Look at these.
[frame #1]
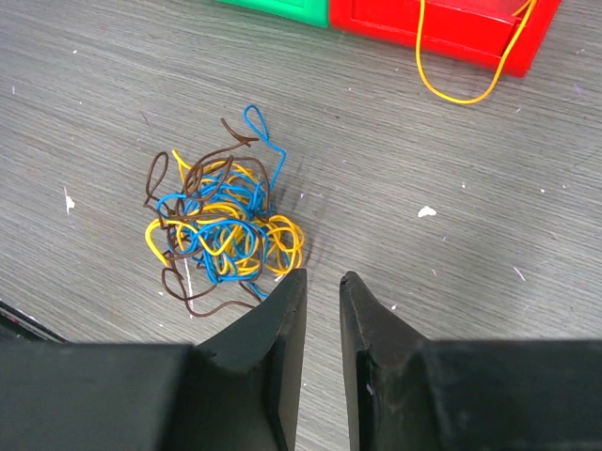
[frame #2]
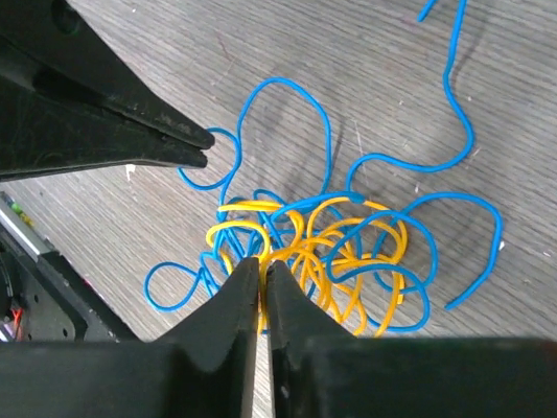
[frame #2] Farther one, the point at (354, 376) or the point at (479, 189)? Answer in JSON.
{"estimate": "point at (479, 189)"}
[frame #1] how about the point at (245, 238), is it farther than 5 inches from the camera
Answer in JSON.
{"estimate": true}
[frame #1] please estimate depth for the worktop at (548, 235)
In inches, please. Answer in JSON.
{"estimate_in": 8.9}
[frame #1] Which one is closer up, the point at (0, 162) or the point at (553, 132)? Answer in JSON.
{"estimate": "point at (553, 132)"}
